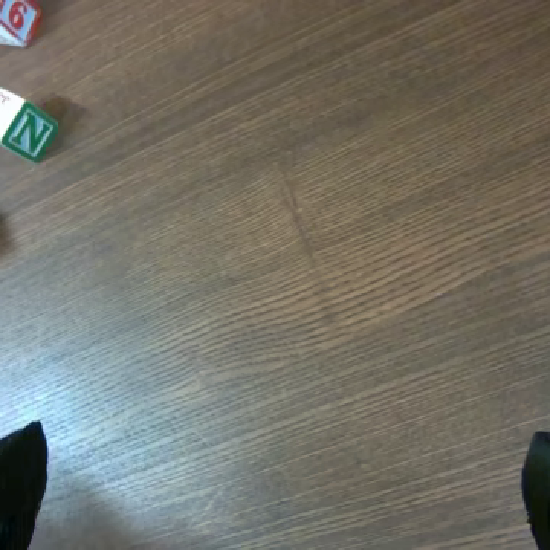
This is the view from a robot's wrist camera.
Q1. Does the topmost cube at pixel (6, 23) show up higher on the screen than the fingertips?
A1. yes

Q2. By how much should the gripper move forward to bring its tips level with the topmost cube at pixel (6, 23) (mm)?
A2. 285 millimeters

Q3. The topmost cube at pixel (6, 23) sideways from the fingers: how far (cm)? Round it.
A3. left by 18 centimeters

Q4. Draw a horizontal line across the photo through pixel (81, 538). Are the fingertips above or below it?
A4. above

